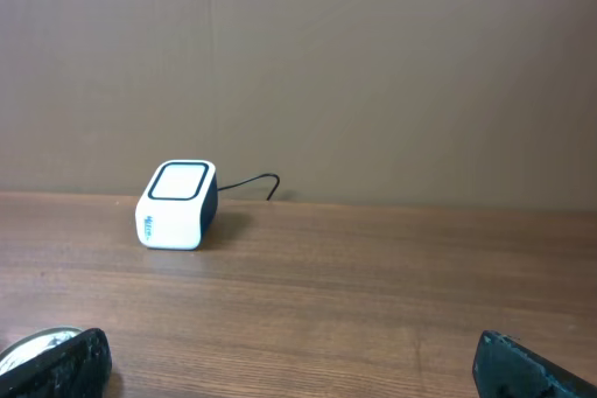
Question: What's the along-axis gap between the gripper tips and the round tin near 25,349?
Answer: 158 millimetres

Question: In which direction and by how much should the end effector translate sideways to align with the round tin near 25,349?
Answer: left 220 millimetres

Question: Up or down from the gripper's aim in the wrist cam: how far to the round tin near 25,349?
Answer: down 161 millimetres

